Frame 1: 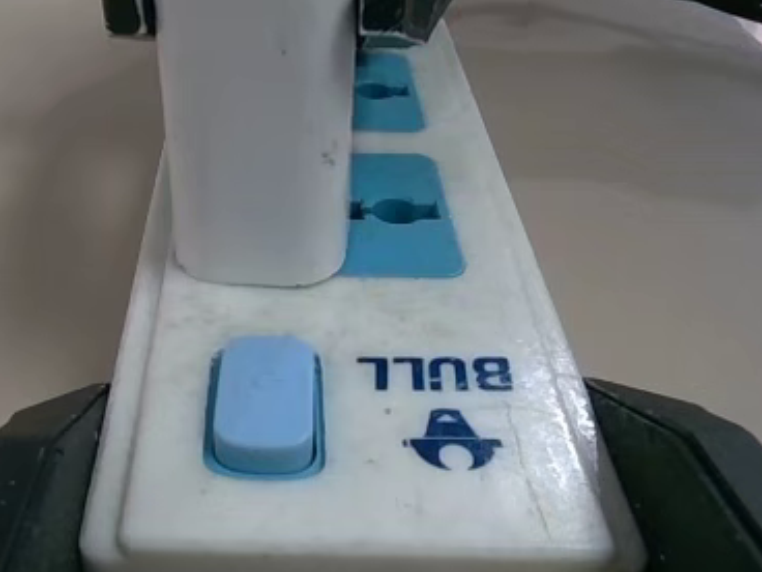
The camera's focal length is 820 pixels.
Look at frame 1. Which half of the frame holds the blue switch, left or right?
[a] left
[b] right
a
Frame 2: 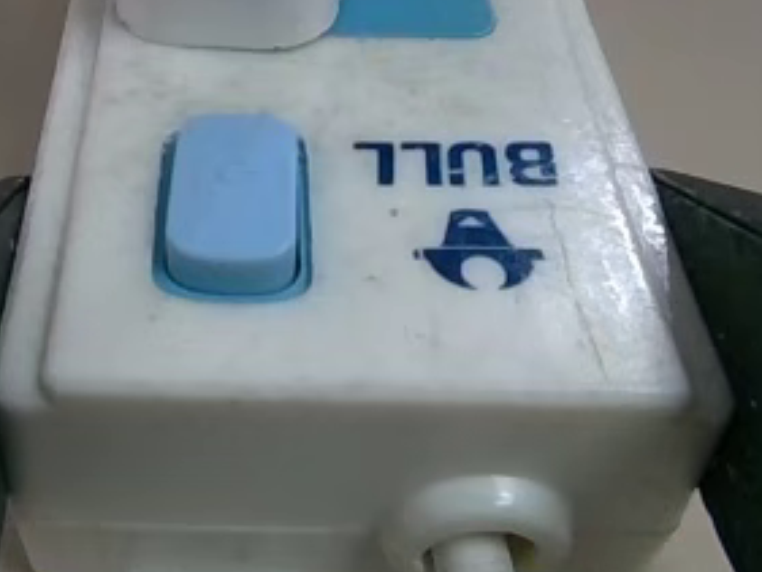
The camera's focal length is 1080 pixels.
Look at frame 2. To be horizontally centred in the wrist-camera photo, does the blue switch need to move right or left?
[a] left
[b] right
b
